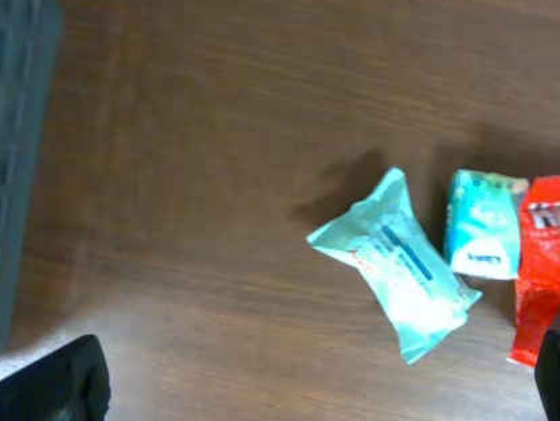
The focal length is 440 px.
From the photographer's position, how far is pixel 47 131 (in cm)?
37.0

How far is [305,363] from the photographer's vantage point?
0.36 m

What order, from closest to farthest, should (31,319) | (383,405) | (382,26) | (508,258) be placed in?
(508,258)
(382,26)
(383,405)
(31,319)

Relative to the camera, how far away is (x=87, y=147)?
36.7 cm

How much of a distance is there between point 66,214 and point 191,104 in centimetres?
13.6

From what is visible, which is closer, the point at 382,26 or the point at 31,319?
the point at 382,26

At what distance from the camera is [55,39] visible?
0.36m

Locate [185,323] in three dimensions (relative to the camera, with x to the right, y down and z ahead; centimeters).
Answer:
(-7.6, 9.2, 36.9)

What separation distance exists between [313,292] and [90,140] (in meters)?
0.22

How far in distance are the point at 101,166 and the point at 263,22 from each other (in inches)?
6.83

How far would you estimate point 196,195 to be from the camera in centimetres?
35.9

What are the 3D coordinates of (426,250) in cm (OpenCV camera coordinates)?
(10.4, 2.9, 30.2)

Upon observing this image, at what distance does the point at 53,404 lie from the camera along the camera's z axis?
3.32 inches

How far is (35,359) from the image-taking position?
387 millimetres

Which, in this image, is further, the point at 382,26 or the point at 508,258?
the point at 382,26

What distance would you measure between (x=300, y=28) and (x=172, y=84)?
0.361 ft

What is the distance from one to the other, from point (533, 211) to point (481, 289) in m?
0.08

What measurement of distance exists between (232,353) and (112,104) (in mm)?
223

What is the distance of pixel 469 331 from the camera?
1.118 ft

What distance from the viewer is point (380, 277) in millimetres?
306

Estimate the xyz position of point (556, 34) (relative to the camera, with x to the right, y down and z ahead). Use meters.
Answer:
(0.215, -0.137, 0.315)

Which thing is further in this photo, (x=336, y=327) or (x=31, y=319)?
(x=31, y=319)

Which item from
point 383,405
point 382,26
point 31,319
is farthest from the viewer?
point 31,319
